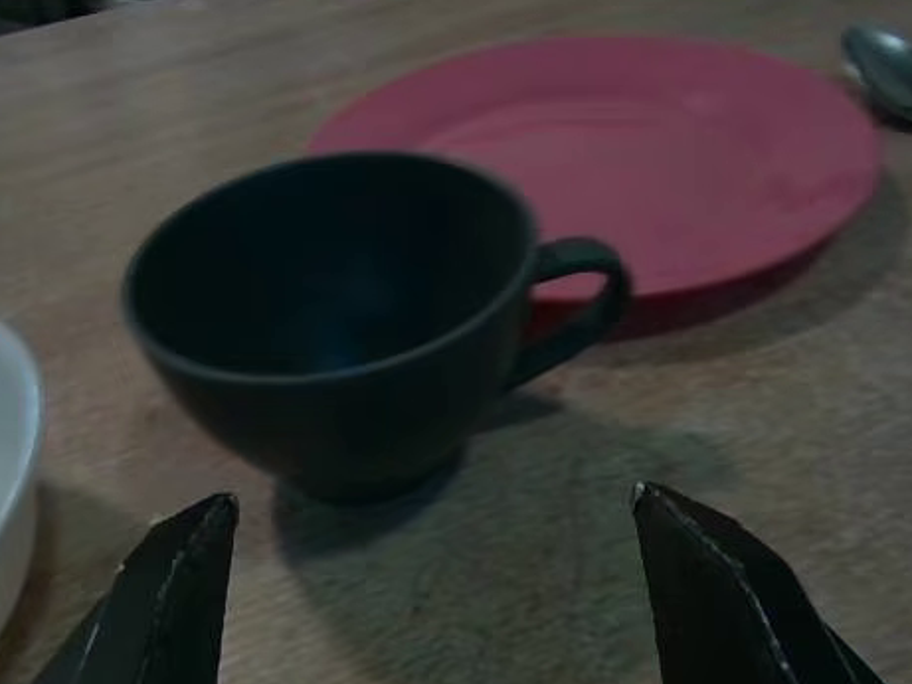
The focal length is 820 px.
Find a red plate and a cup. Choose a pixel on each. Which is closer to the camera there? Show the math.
Red plate: pixel (711, 159), depth: about 31.8 cm
Cup: pixel (329, 307), depth: about 23.0 cm
Comparison: 23.0 < 31.8
Closer: cup
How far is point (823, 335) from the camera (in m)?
0.238
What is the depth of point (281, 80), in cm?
45.1
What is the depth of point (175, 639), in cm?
8.1
